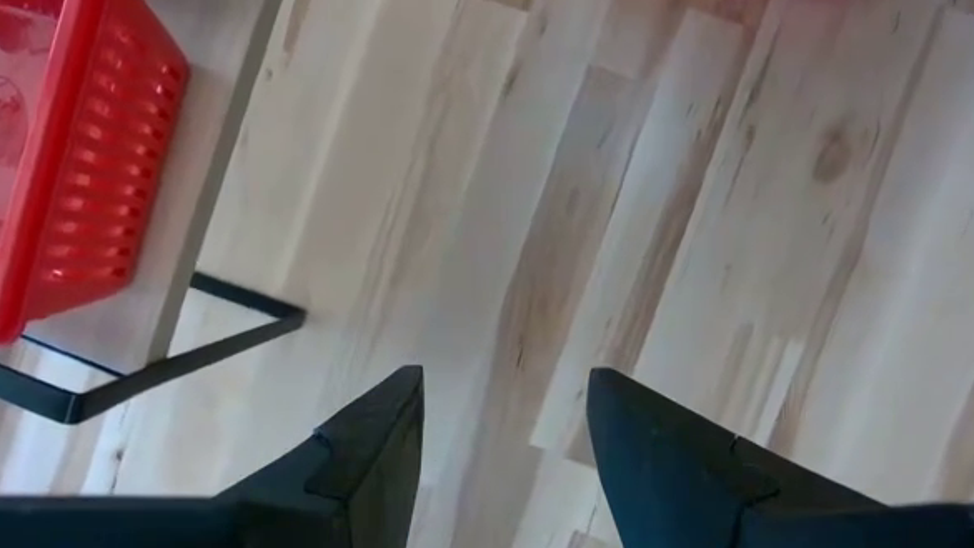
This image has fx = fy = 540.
Compared with the fingertips, the red basket near (60, 69) sits off to the side by 111 mm to the left.
The fingertips would draw even with the red basket near (60, 69) after a forward move of 47 mm.
In the gripper's frame, the red basket near (60, 69) sits relative to its pointing line, up or down, at 64 mm up.
